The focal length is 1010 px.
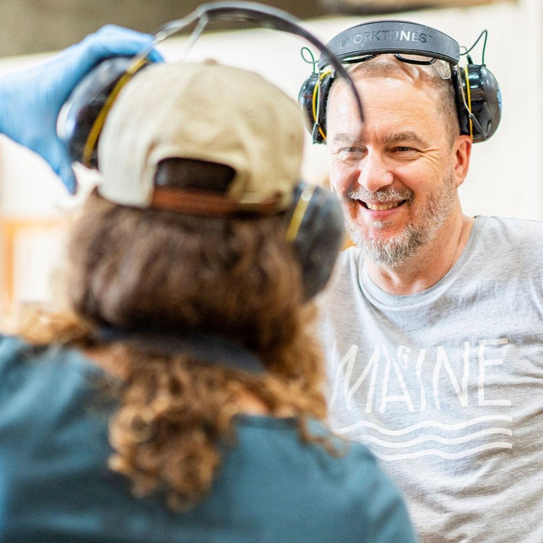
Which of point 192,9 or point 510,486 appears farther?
point 192,9

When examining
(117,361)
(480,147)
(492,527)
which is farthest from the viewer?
(480,147)

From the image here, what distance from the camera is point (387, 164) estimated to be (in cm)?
169

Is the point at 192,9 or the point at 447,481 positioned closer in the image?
the point at 447,481

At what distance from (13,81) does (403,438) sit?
829 mm

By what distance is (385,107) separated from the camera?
1.68 metres

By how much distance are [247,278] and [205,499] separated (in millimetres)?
193

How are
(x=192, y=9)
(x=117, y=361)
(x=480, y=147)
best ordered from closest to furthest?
(x=117, y=361), (x=480, y=147), (x=192, y=9)

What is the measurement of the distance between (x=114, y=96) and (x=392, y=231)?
779 mm

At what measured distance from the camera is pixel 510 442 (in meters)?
1.53

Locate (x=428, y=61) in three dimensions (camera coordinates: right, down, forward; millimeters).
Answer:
(267, -356, 1714)

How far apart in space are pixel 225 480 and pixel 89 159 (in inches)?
14.0

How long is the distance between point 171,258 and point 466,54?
107 cm

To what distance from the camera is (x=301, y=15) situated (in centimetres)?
1052

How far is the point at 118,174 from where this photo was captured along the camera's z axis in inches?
35.8

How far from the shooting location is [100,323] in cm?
93

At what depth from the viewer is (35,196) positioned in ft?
24.6

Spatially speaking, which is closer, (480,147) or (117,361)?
(117,361)

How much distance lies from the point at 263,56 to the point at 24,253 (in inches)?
93.3

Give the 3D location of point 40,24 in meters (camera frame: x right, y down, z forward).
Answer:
(-2.00, -2.14, 8.85)

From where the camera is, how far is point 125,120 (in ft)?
3.01

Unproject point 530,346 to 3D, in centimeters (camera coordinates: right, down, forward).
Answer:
(40, 12, 158)

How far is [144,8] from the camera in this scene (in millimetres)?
9322
